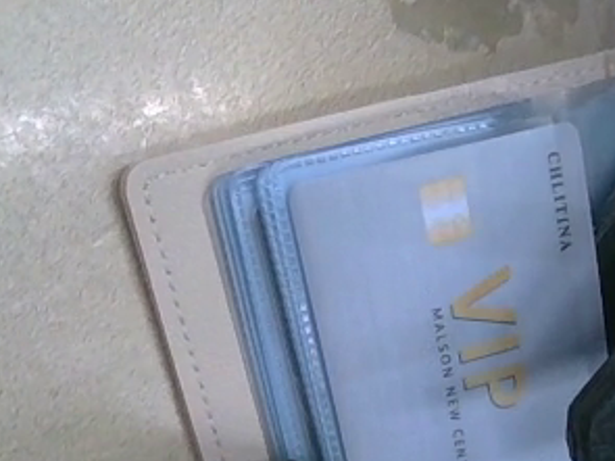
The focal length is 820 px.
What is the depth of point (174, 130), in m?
0.137
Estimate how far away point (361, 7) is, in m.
0.155
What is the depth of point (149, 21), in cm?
13.3
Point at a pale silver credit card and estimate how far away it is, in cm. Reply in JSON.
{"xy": [447, 261], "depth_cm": 14.4}
